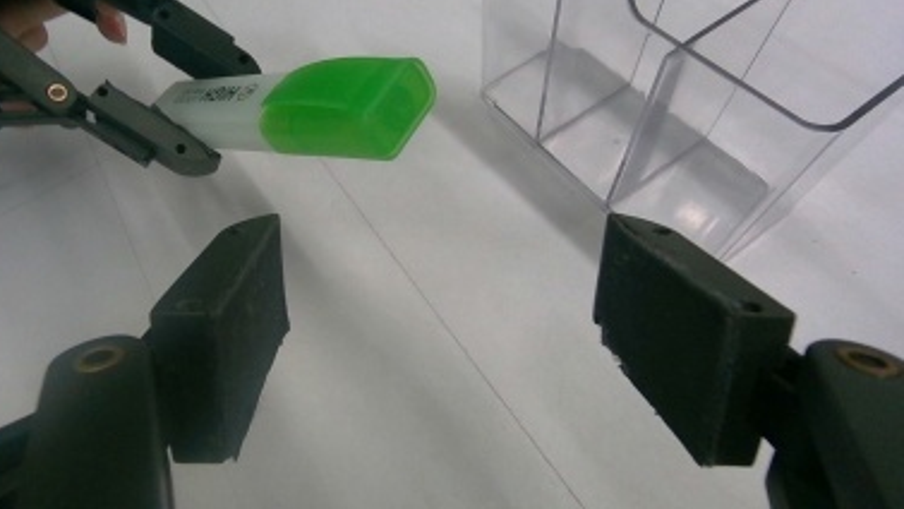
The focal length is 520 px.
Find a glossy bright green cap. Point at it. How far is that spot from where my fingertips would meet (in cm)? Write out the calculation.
Where the fingertips would meet: at (436, 250), depth ≈ 11.2 cm
Glossy bright green cap: at (344, 109), depth ≈ 11.4 cm
Forward = object depth - fingertip depth = 11.4 - 11.2 = 0.2 cm
Right of the fingertips ≈ -2.0 cm
Down from the fingertips ≈ -3.1 cm
Distance = √(forward² + right² + down²) = √(0.2² + (-2.0)² + (-3.1)²) = 3.7 cm
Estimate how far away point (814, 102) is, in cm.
22.2
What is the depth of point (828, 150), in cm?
12.5
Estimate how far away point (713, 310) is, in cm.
7.0
